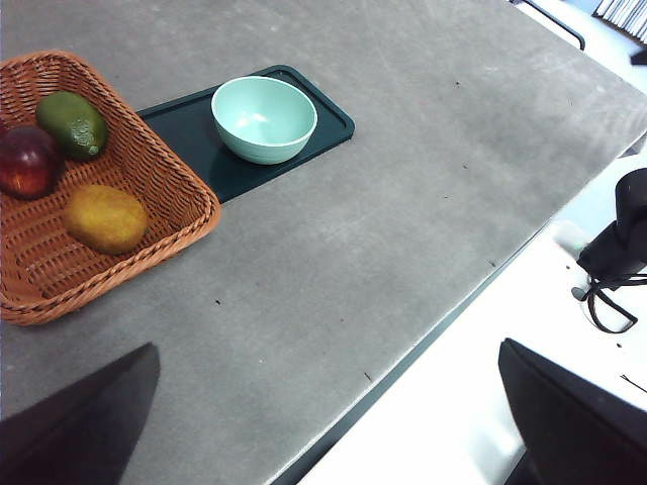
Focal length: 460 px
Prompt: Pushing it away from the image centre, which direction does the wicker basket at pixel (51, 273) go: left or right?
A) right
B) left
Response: B

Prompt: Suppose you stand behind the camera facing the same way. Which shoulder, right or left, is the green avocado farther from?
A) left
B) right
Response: B

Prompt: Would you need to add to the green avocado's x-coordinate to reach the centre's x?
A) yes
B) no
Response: A

